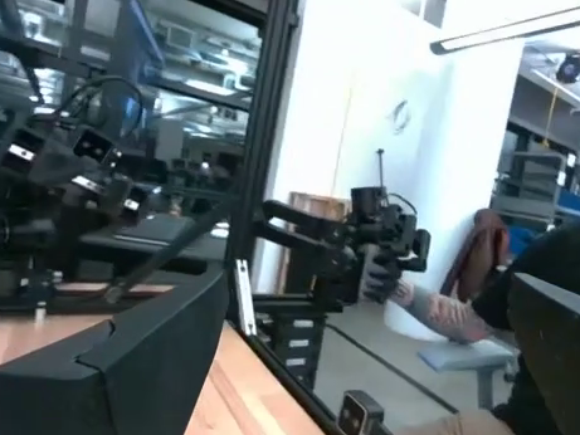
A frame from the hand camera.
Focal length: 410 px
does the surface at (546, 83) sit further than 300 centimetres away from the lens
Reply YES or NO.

YES

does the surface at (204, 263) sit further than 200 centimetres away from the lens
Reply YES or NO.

NO

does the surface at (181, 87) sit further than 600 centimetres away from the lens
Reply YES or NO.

NO

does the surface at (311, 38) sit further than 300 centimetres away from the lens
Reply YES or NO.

YES

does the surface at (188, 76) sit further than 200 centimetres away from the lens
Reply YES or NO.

YES

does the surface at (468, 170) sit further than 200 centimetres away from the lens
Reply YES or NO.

YES

